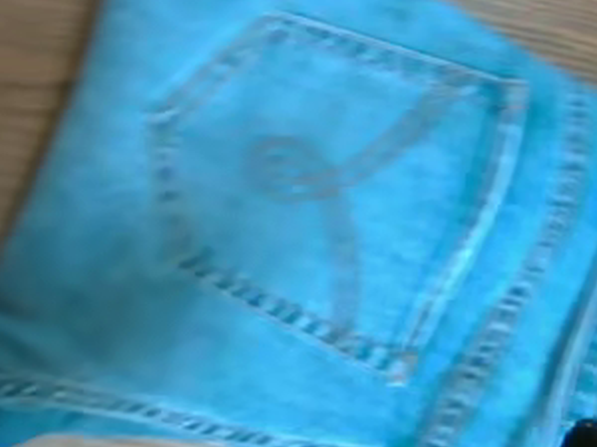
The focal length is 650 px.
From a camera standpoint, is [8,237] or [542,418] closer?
[8,237]

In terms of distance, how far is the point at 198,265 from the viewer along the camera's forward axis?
308 millimetres

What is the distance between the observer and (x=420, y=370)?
1.118ft

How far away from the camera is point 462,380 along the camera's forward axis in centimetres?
34.7

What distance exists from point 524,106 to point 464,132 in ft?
0.112

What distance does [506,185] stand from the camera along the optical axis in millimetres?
333

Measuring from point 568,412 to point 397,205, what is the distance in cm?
15.7

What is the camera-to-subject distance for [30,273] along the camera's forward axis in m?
0.293

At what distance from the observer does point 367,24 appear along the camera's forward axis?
305 mm

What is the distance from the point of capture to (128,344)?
30.8 centimetres

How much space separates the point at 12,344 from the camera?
29.7 centimetres

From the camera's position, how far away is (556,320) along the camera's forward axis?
352 mm

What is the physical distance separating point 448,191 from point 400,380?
0.101 metres

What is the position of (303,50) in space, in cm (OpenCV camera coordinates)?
(0.2, -8.1, 30.1)

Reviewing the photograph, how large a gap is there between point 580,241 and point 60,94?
271 millimetres

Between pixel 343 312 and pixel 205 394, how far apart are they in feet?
0.260

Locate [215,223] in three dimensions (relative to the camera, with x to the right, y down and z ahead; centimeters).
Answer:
(-3.9, 0.0, 30.6)

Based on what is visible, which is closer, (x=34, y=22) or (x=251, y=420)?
(x=34, y=22)

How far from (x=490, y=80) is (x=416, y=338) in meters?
0.136

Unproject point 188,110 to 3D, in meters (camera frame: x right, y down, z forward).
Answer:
(-0.051, -0.052, 0.294)

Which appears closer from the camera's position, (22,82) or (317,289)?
(22,82)
